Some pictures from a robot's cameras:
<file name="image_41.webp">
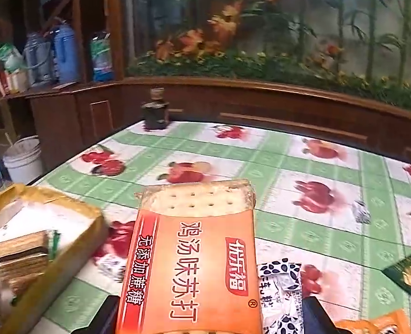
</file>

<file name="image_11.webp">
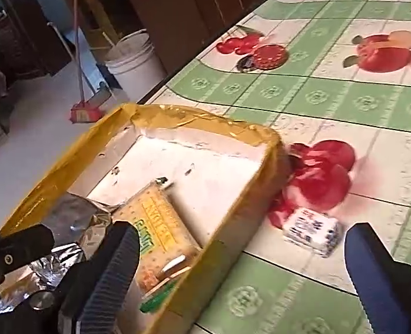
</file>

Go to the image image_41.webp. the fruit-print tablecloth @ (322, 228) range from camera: 34 centimetres.
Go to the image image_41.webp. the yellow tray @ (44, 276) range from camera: 23 centimetres.
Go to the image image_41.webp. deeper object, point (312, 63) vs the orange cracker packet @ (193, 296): Point (312, 63).
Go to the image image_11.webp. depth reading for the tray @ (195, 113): 30 centimetres.
